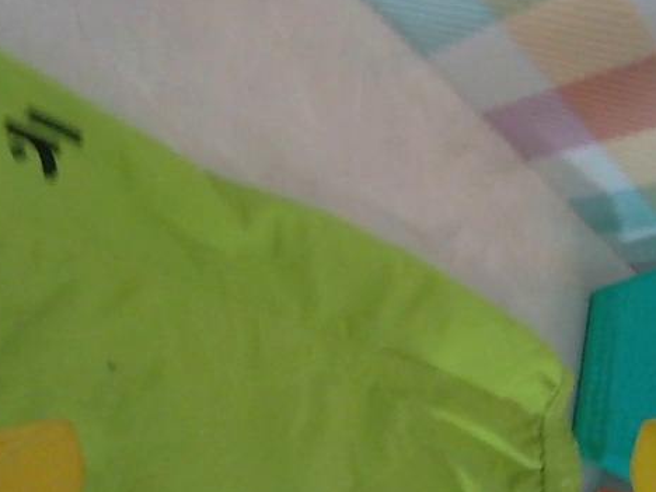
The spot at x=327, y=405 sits 0.351m from the camera.
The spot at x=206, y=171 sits 0.304m from the camera.
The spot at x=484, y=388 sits 0.429m from the camera.
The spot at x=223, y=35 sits 0.353m from the camera.
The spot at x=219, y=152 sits 0.343m from the camera.
